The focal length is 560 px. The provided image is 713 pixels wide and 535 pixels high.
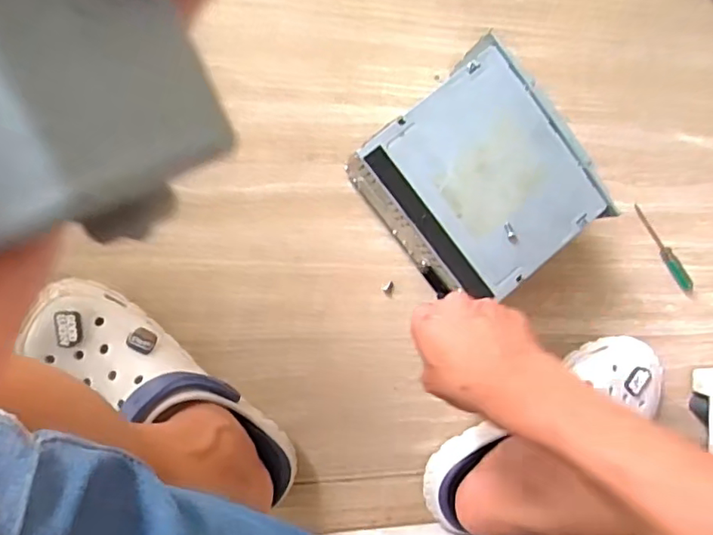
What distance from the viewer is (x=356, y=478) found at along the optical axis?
0.564 m

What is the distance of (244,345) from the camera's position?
54.3 cm

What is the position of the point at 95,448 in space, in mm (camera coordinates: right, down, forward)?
(-107, 74, 234)

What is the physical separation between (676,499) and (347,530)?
36.6 centimetres

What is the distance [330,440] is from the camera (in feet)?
1.856

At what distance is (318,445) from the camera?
0.565 m

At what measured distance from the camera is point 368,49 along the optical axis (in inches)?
21.72

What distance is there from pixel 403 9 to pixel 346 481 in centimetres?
47.7

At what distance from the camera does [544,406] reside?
319 mm

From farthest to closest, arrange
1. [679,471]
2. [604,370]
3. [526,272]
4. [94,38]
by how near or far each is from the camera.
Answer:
[604,370], [526,272], [679,471], [94,38]

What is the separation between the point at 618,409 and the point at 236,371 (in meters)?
0.356

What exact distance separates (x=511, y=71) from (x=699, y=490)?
0.337 m

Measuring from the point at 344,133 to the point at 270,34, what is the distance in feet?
0.376

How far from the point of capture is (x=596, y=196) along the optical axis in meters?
0.475

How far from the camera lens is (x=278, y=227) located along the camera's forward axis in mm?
541

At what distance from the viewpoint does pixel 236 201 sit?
53.0 centimetres

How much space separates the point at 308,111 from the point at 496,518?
0.411m

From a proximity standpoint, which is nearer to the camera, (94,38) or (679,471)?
(94,38)

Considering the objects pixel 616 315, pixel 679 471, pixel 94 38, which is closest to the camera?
pixel 94 38

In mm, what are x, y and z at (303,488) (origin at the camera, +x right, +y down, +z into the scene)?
(-53, 220, 559)

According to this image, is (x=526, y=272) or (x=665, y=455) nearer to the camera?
(x=665, y=455)

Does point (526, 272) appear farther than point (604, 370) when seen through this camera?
No

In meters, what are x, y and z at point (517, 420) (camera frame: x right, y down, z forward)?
(0.096, 0.091, 0.331)
